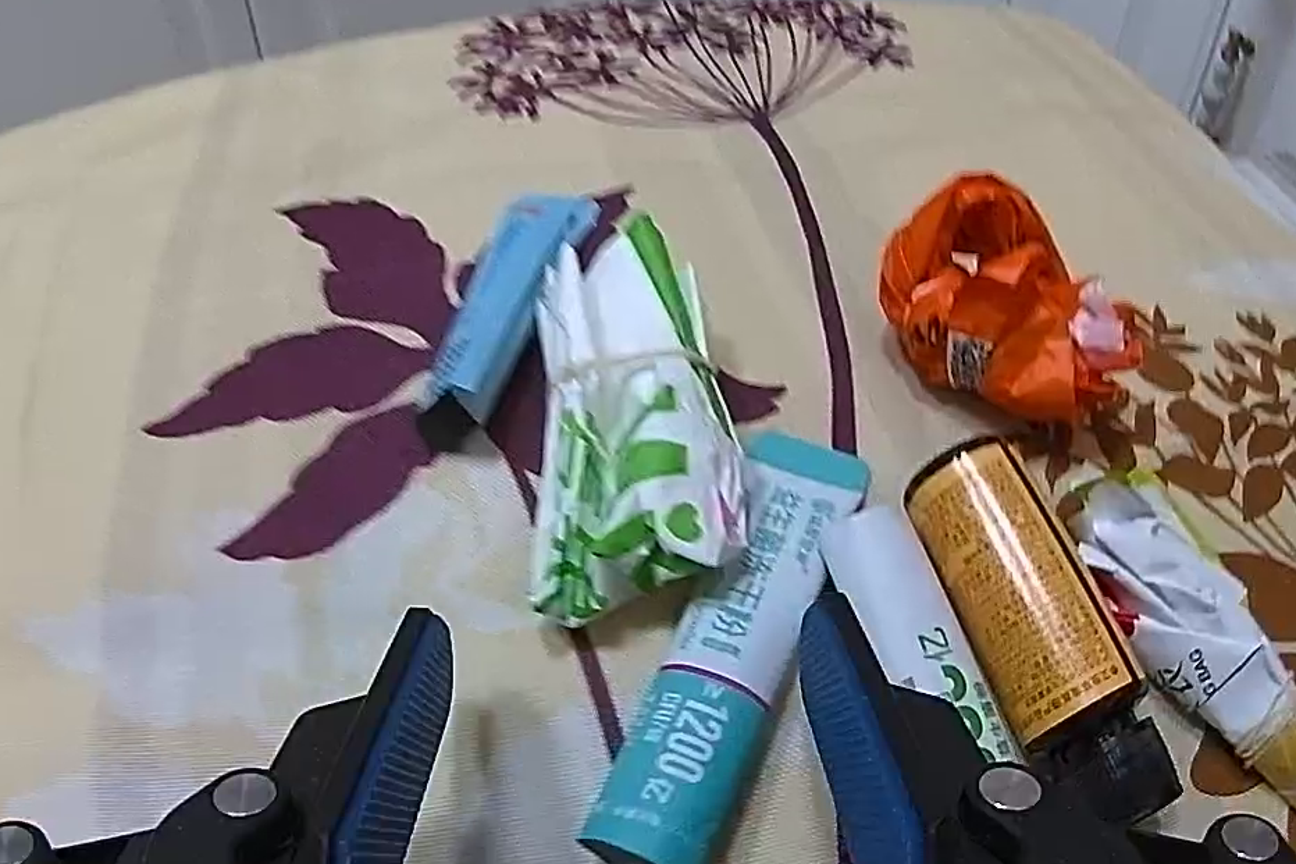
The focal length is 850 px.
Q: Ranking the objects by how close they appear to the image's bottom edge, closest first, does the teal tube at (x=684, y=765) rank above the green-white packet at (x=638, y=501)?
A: Yes.
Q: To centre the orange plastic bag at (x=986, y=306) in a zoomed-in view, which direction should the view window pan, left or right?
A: Right.
